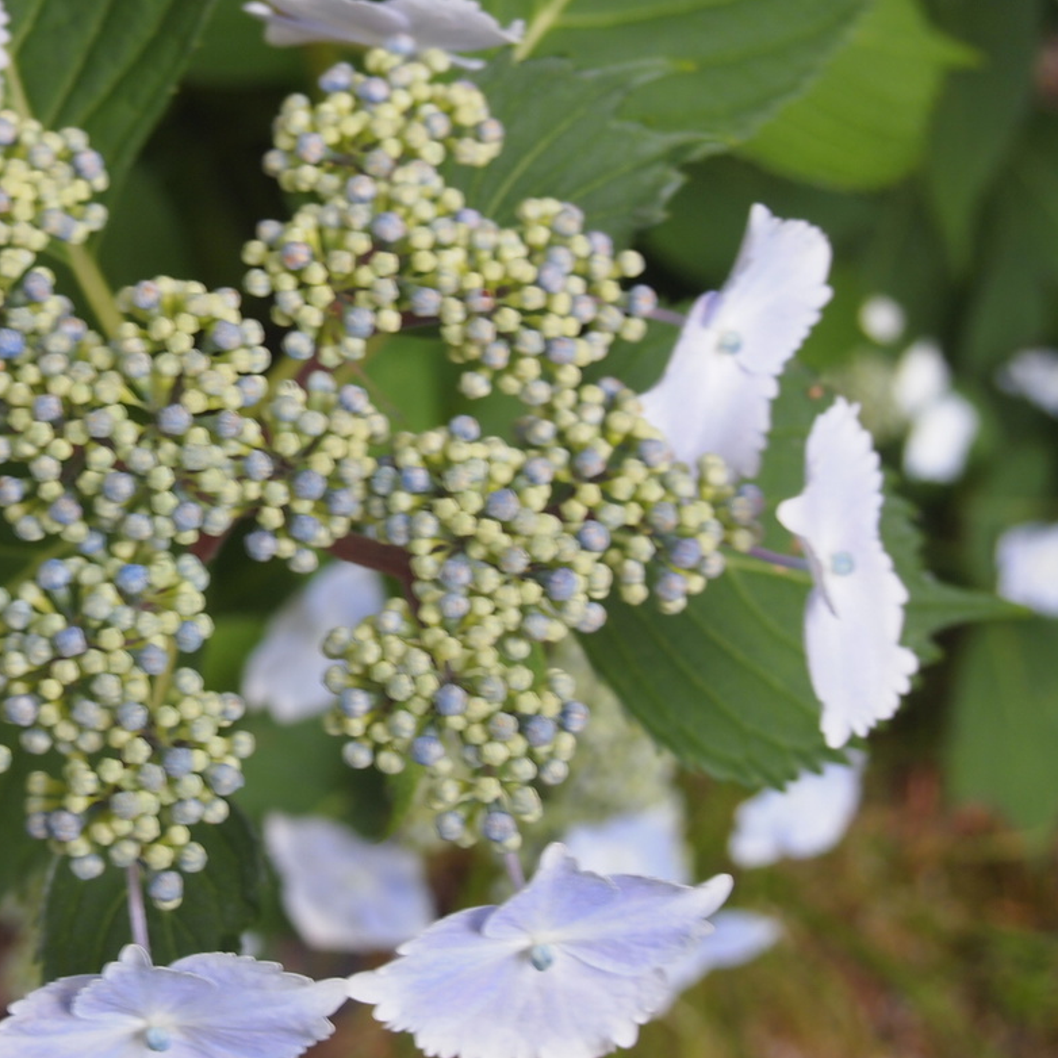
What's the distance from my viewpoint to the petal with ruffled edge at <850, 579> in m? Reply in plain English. 0.181 m, roughly.
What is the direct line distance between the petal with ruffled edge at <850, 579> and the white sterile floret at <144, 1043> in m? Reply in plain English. ~0.067 m
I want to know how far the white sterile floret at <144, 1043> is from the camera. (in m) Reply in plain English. About 0.166 m from the camera.
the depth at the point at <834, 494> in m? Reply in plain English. It's about 0.178 m away.
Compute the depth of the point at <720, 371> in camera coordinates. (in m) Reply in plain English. Roughly 0.182 m from the viewpoint.
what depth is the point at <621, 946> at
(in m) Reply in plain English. The camera is 0.167 m from the point at <621, 946>.
